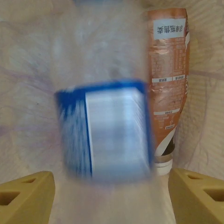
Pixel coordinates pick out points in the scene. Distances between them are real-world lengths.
The distance separating the spot at column 1, row 144 and the spot at column 153, row 184 is roughly 0.197 meters.
The distance between the lens and the spot at column 153, row 184 is 0.242 meters.
Measured from the camera, the farther of the spot at column 2, row 169 and the spot at column 206, row 190 is the spot at column 2, row 169.
The range from the camera to the spot at column 198, row 177 is 0.080 meters.
The direct distance between the spot at column 206, row 190 and the spot at column 198, row 177 works out to 0.009 meters.
